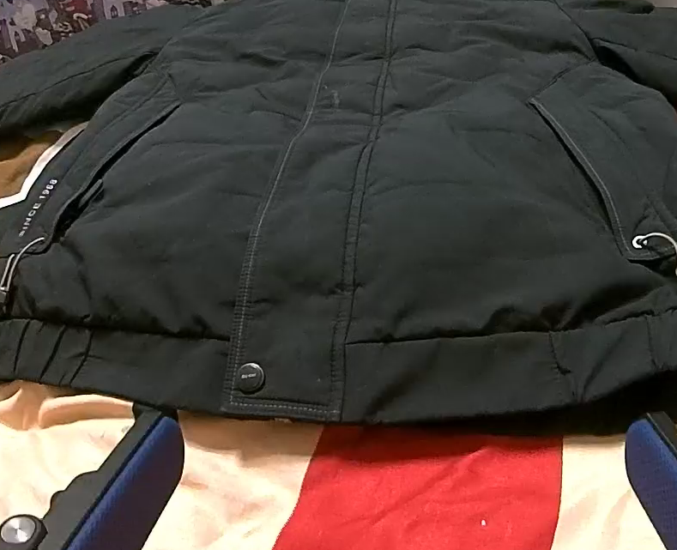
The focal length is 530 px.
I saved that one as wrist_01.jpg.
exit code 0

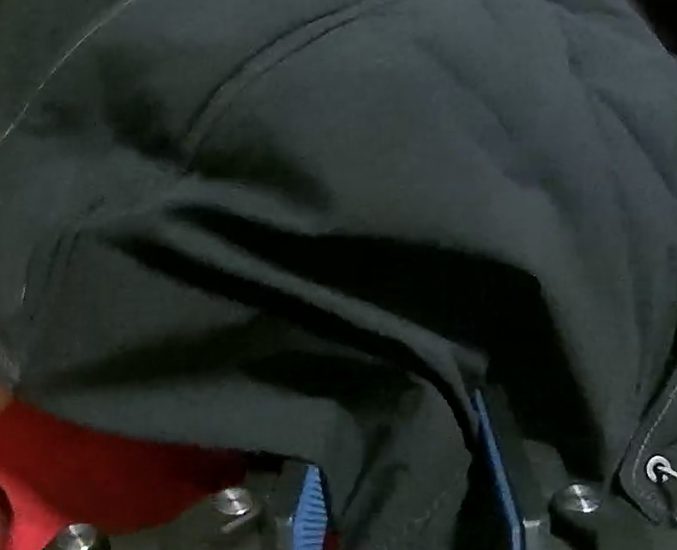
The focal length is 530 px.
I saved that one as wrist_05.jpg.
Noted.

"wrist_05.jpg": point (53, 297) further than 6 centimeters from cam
yes

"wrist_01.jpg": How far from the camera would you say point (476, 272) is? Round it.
26 centimeters.

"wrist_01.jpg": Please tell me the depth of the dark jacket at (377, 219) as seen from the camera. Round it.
Depth: 29 centimeters.

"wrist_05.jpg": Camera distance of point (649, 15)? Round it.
I'd say 22 centimeters.

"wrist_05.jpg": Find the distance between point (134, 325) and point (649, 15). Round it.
Around 28 centimeters.

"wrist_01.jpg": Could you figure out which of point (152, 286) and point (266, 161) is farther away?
I'd go with point (266, 161).

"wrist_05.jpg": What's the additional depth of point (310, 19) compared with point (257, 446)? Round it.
3 centimeters behind.

